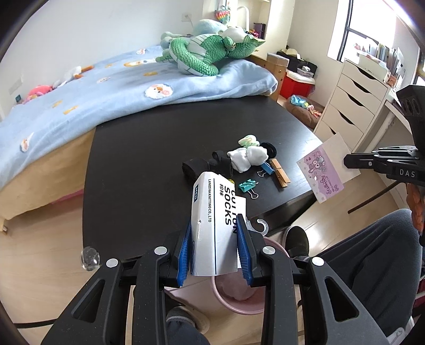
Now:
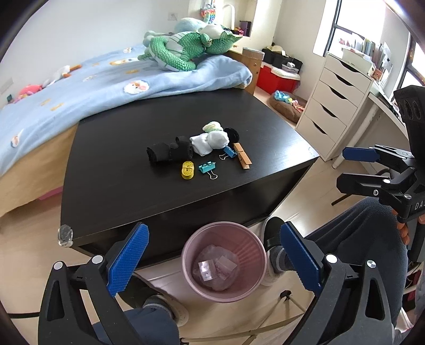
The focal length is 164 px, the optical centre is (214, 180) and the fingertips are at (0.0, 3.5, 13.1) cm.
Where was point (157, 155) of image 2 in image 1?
[196, 173]
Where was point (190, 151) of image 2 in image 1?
[231, 169]
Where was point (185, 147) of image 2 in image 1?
[227, 165]
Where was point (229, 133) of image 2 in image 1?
[267, 148]
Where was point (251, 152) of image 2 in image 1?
[286, 168]
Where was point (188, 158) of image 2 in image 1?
[229, 176]
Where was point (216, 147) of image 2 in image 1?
[255, 164]
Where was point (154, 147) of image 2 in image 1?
[191, 163]
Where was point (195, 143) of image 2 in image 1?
[234, 160]
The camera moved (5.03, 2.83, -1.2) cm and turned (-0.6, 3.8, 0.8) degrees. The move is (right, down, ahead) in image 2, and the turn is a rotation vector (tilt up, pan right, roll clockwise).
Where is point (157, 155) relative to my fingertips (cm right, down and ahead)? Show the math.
Match in image 1: (196, 173)
Lens distortion: too large to triangulate
Estimated depth ≈ 25.9 cm
Right of the camera ≈ -9.4 cm
Down from the camera ≈ -4.0 cm
From the fingertips = (right, down, depth) - fingertips = (-9.4, -4.0, 25.9) - (0.0, 3.5, 13.1) = (-9.4, -7.5, 12.8) cm
Between the fingers? no
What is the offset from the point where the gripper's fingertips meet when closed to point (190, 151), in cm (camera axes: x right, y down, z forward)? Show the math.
Match in image 1: (231, 169)
Lens distortion: small
Without the rotation = (231, 169) rotated by (0.6, -3.8, -0.8) degrees = (220, 167)
Disparity in x = 220 - 190 = 30 px
Pixels from centre = 220 - 214 = 6 px
Depth = (focal length · move right - pixels from centre · move ahead) / disparity = (164 · 5.03 - 6 · (-1.2)) / 30 = (824.92 - (-7.2)) / 30 = 832.12 / 30 = 27.7 cm
Right of the camera = (x - centre x) · depth / focal length = (190 - 214) · 27.7 / 164 = -4.1 cm
Down from the camera = (y - centre y) · depth / focal length = (151 - 180) · 27.7 / 164 = -4.9 cm
From the fingertips = (right, down, depth) - fingertips = (-4.1, -4.9, 27.7) - (0.0, 3.5, 13.1) = (-4.1, -8.4, 14.6) cm
Between the fingers? no
